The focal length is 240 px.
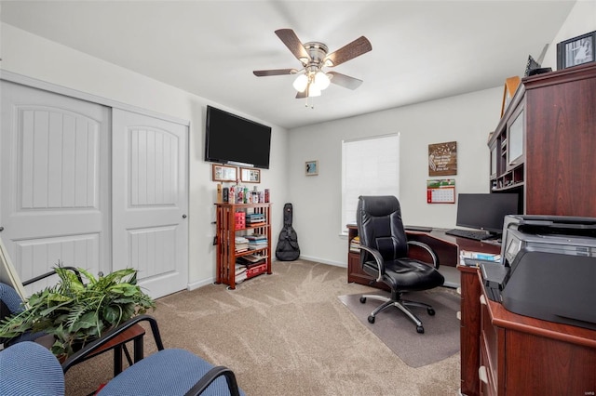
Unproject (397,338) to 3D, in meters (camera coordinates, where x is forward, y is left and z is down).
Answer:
(1.98, -0.81, 1.16)

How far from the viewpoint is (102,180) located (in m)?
2.35

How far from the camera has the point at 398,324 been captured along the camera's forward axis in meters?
2.18

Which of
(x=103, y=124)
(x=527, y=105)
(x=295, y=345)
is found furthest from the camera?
(x=103, y=124)

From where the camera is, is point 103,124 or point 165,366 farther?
point 103,124

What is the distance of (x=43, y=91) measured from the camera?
6.59 ft

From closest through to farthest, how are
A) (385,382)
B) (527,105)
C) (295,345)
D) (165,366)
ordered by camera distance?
1. (165,366)
2. (527,105)
3. (385,382)
4. (295,345)

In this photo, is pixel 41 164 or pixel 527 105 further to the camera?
pixel 41 164

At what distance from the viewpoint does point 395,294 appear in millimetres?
2377

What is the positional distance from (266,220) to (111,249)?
1.89 metres

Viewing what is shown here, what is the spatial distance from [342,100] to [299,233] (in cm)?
239

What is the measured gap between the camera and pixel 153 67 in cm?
242

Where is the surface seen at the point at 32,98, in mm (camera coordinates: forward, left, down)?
(1954, 2154, -811)

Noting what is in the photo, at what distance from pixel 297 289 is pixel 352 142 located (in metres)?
2.39

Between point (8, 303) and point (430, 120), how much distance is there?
13.4 ft

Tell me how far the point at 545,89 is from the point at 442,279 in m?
1.63

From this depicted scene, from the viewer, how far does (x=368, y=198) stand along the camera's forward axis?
101 inches

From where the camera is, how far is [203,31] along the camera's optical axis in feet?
6.16

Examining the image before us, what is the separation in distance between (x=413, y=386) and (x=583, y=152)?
1.56 m

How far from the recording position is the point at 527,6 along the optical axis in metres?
1.61

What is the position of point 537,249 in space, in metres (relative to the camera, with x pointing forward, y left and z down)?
(0.83, -0.82, 0.18)

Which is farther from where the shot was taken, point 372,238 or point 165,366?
point 372,238

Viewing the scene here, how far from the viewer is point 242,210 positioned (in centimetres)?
343
